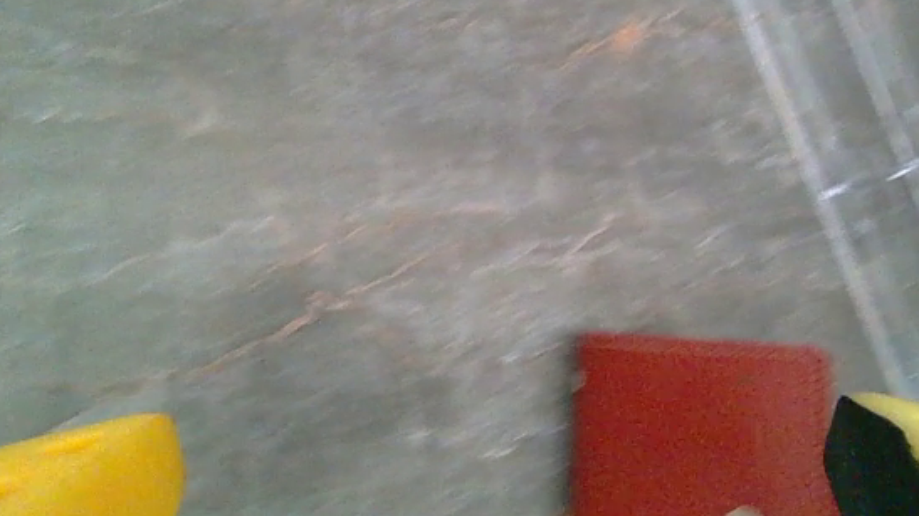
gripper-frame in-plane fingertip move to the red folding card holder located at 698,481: 60 mm to the right, 98 mm down.
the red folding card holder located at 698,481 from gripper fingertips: 137 mm.
